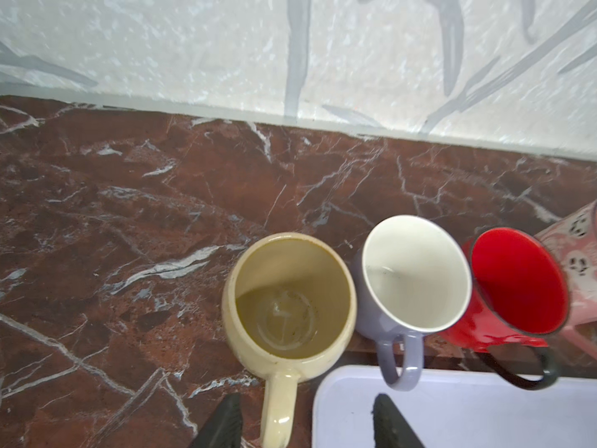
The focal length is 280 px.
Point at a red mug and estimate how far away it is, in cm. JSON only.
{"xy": [518, 309], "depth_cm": 25.5}
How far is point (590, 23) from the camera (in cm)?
31.6
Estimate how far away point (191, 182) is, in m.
0.31
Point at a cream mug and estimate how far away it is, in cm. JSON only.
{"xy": [289, 304], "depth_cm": 27.1}
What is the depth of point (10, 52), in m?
0.31
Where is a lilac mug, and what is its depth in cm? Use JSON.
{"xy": [409, 268], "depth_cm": 25.5}
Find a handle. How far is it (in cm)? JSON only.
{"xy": [280, 383], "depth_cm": 17.6}
